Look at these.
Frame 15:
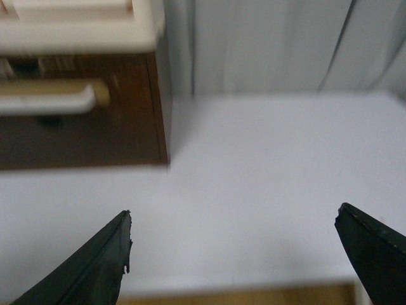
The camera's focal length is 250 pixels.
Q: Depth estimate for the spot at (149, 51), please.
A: Its depth is about 33.5 centimeters.
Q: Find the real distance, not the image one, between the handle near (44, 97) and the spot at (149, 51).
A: That's roughly 15.4 centimeters.
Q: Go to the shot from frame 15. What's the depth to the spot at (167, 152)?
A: Roughly 46.1 centimeters from the viewpoint.
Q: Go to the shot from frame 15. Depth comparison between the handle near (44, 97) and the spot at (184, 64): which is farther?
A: The spot at (184, 64), it's more distant.
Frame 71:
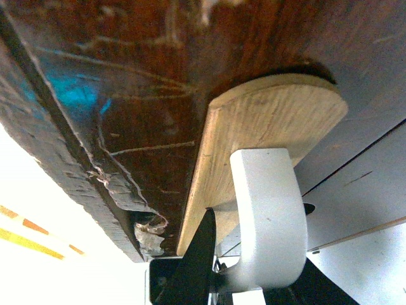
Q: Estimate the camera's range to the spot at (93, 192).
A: The spot at (93, 192) sits about 9.0 centimeters away.
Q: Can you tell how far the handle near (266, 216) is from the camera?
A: Around 5.6 centimeters.
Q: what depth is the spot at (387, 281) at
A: Somewhere near 20.9 centimeters.
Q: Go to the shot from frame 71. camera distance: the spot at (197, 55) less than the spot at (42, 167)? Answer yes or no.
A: Yes.
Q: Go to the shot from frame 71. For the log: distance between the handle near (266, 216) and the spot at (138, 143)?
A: Estimated: 3.5 centimeters.
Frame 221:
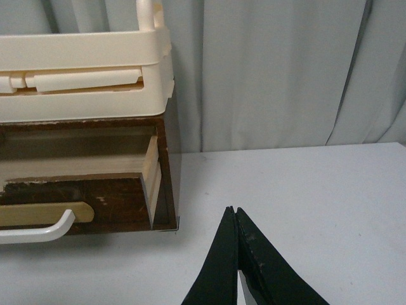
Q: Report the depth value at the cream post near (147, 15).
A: That's 30.8 centimeters.
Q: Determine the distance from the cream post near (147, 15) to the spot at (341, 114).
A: I'd say 55.0 centimeters.
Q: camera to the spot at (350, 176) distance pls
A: It's about 59.6 centimeters away.
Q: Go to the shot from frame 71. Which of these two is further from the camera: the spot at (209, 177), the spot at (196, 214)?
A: That would be the spot at (196, 214).
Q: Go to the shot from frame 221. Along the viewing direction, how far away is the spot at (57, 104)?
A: The camera is 32.9 centimeters from the spot at (57, 104).
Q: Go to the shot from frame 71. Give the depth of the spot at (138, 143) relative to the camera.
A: Approximately 6.3 centimeters.
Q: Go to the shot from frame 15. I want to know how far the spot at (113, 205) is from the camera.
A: Approximately 41.7 centimeters.
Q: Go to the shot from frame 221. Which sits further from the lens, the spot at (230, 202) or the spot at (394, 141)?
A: The spot at (394, 141), by depth.
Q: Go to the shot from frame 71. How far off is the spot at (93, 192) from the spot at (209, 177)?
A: Around 4.5 centimeters, point to point.
